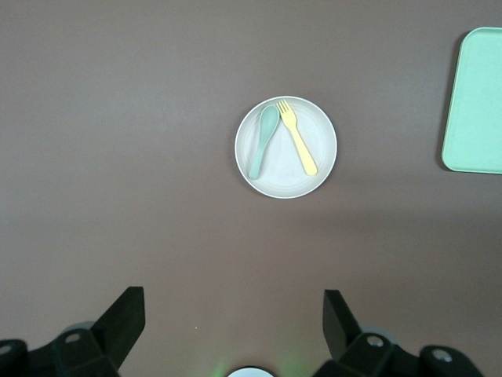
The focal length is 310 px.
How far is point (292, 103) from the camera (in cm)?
59.0
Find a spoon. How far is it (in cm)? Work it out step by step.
Location: (269, 119)
Edges: (258, 176), (272, 106)
Apparent size = √((272 − 258)² + (176 − 106)²) = 71 px
Real size ≈ 14.0 cm
Distance = focal length × real size / apparent size = 310 × 14.0 / 71 = 61.1 cm
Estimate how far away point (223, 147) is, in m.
0.623
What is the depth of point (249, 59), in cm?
59.2
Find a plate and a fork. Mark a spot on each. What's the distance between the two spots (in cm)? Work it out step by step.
Plate: at (283, 178), depth ≈ 62.3 cm
Fork: at (288, 117), depth ≈ 59.6 cm
Gap across the image ≈ 11.9 cm
Depth gap = 62.3 − 59.6 = 2.7 cm
Total distance = √(gap across the image² + depth gap²) = √(11.9² + 2.7²) = 12.2 cm
